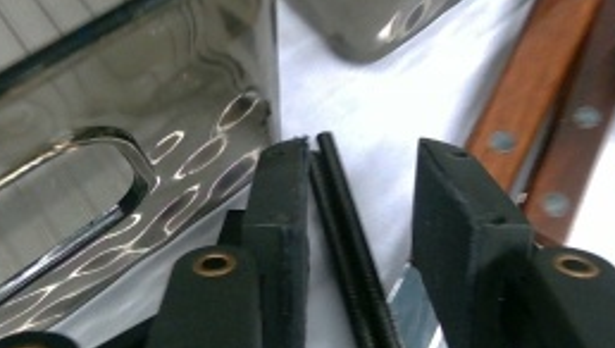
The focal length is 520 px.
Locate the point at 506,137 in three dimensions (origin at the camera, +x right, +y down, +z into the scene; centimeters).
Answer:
(5.0, -0.9, 12.9)

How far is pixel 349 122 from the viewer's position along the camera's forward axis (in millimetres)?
141

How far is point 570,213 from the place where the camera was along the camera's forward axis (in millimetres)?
124

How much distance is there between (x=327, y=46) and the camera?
0.490 feet

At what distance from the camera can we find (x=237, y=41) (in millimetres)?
80

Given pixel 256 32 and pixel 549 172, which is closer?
pixel 256 32

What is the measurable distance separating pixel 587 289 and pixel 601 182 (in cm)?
8.6

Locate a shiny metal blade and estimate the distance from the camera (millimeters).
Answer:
[413,327], 119 millimeters

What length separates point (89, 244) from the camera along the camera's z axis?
99mm

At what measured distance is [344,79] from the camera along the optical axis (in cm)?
14.6

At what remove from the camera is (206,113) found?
9.1 centimetres

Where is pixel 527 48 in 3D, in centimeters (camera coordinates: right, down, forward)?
(5.9, -3.4, 13.6)

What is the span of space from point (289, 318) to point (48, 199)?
0.274 feet

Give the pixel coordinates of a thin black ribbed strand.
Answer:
(351,241)

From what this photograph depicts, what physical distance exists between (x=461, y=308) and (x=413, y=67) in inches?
3.39

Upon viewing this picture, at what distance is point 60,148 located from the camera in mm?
71

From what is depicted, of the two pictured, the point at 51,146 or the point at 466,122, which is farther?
the point at 466,122

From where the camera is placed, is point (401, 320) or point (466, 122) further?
point (466, 122)

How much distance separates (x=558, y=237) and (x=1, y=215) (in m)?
0.136
